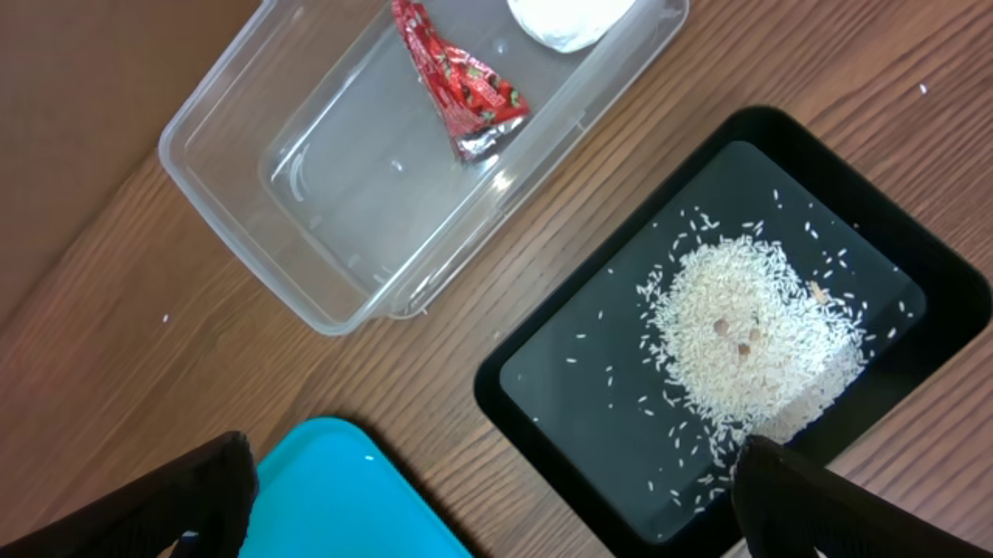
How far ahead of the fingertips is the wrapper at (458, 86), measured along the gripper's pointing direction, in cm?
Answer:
Looks like 32.2 cm.
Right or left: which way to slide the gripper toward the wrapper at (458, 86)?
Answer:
Left, I think.
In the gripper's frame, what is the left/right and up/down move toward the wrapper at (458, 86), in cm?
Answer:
Move 2.7 cm to the left and 4.6 cm up.
